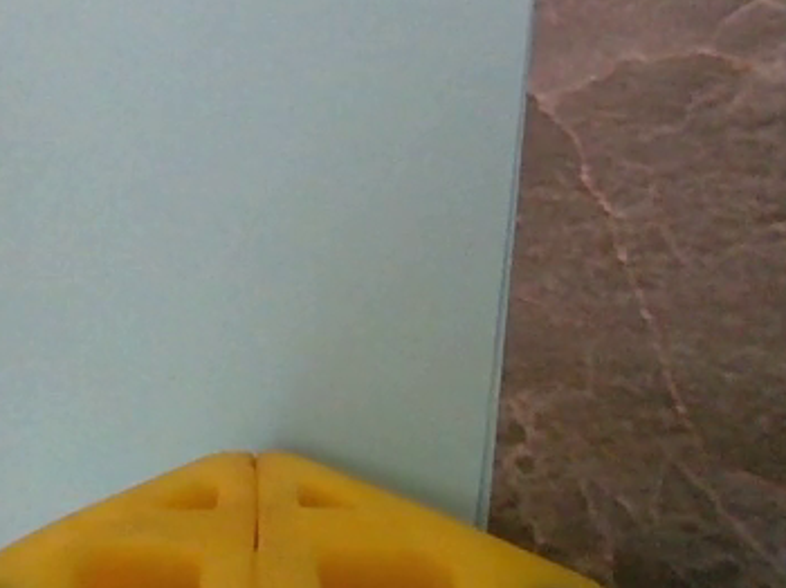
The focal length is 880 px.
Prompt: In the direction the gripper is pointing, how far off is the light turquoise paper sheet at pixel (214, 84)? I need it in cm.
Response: The light turquoise paper sheet at pixel (214, 84) is 2.0 cm ahead.

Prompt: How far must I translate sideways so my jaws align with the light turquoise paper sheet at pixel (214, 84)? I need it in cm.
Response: 0.6 cm left to line up with the light turquoise paper sheet at pixel (214, 84).

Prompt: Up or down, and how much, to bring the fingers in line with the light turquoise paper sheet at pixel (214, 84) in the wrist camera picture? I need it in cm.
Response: Move 4.0 cm up.

